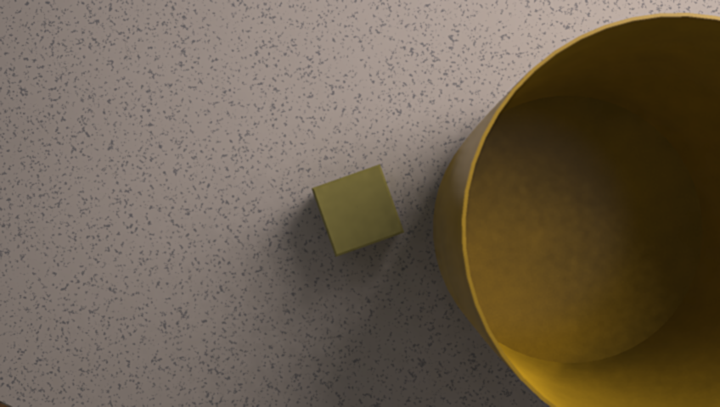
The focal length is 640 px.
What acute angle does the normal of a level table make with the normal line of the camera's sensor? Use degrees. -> About 2 degrees.
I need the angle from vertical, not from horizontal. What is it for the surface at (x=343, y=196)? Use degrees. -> About 90 degrees.
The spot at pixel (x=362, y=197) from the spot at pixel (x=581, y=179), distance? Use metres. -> About 0.13 m.
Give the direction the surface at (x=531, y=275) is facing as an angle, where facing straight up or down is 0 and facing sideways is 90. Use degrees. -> About 0 degrees.
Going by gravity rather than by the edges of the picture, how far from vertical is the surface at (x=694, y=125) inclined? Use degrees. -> About 3 degrees.
